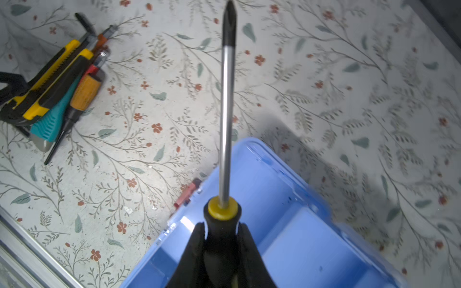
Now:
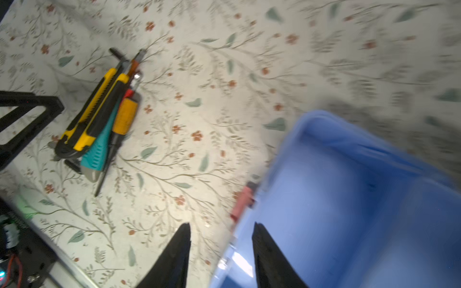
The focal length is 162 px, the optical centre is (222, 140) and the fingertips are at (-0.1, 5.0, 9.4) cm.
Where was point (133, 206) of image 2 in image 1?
[85, 180]
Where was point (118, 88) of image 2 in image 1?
[79, 64]
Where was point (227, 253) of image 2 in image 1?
[161, 236]
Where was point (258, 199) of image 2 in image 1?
[192, 199]
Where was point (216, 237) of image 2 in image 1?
[160, 219]
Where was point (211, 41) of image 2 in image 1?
[186, 38]
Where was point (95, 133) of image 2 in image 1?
[49, 105]
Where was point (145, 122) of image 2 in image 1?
[107, 102]
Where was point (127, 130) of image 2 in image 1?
[86, 106]
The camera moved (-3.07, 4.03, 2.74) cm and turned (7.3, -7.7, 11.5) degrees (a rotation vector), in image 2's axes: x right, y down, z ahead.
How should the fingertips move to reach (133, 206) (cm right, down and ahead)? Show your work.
Match in image 1: (85, 180)
Lens distortion: small, but non-square pixels can throw off triangulation
Estimated depth ≈ 25.8 cm
Right of the camera ≈ -14.1 cm
Down from the camera ≈ 9.8 cm
Offset = (right, down, depth) − fingertips = (-14.1, 9.8, 25.8) − (-0.1, 5.0, 9.4) = (-14.0, 4.8, 16.4) cm
Between the fingers? no
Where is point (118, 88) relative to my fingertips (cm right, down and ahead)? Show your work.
Match in image 1: (79, 64)
Lens distortion: small
Corrected for the turn = (79, 64) rotated by (-7.3, 7.7, -11.5) degrees = (110, 117)
Disparity in y = 117 − 88 = 29 px
Pixels from centre = 117 − 140 = -23 px
Depth = (focal length × move down − pixels from centre × move ahead) / disparity = (162 × 4.03 − (-23) × 2.74) / 29 = (652.86 − (-63.02)) / 29 = 715.88 / 29 = 24.7 cm
Right of the camera ≈ -15.9 cm
Down from the camera ≈ -7.4 cm
Offset = (right, down, depth) − fingertips = (-15.9, -7.4, 24.7) − (-0.1, 5.0, 9.4) = (-15.8, -12.4, 15.3) cm
Between the fingers? no
